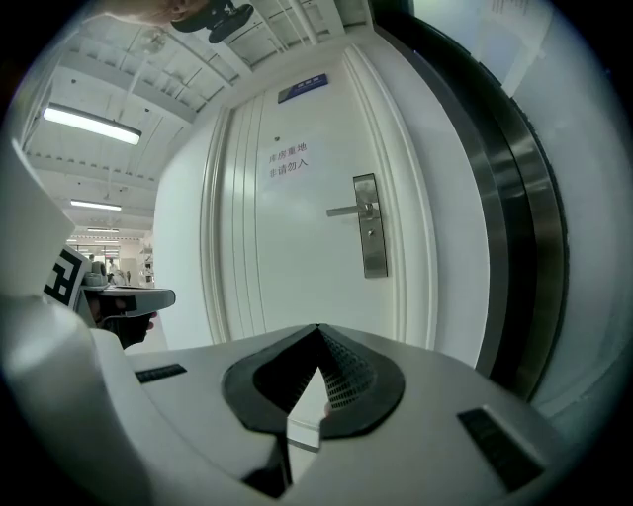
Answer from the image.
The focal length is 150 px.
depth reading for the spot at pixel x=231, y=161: 72.8cm
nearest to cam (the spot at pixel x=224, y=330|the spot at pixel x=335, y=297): the spot at pixel x=335, y=297
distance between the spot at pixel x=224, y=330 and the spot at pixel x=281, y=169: 86.9cm
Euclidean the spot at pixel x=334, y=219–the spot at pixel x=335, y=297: 26.4cm
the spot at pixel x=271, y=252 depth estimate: 59.5cm
